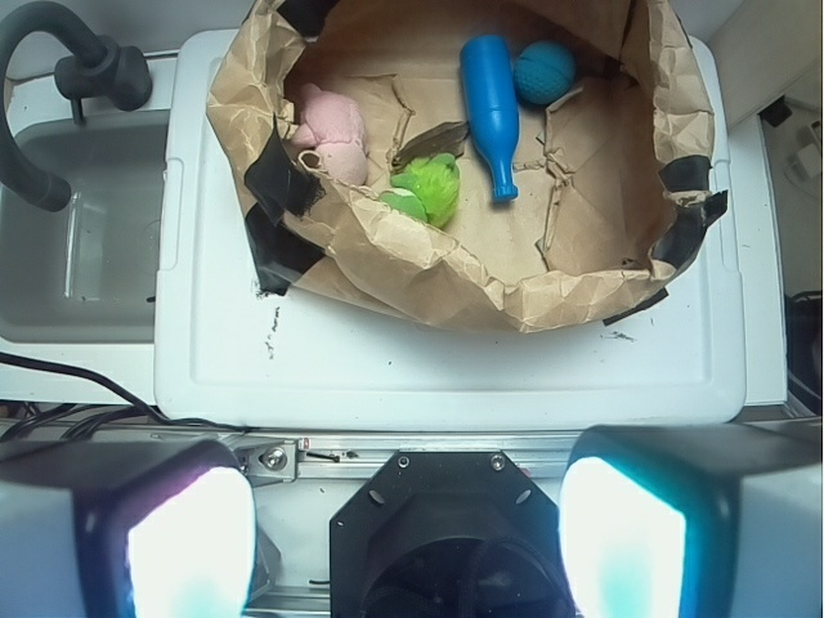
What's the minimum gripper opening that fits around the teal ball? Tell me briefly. Best guess: 1.6 inches.
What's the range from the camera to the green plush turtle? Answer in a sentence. I'd estimate 10.2 inches.
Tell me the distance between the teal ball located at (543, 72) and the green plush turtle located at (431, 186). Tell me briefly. ~4.3 inches
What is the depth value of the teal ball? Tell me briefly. Around 10.5 inches.
